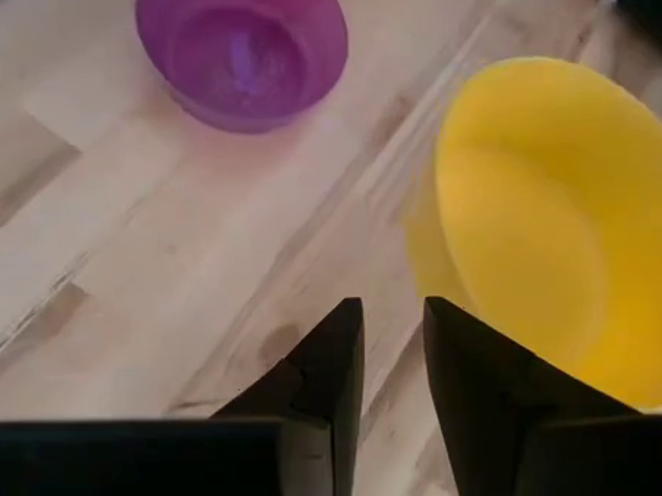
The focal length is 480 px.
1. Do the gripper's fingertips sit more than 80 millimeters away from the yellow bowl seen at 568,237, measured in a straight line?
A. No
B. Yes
B
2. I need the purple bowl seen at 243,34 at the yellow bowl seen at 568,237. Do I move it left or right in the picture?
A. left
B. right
B
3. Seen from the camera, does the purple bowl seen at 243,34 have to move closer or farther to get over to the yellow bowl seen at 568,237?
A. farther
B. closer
B
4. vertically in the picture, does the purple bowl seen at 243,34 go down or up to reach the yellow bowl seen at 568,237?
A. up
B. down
B
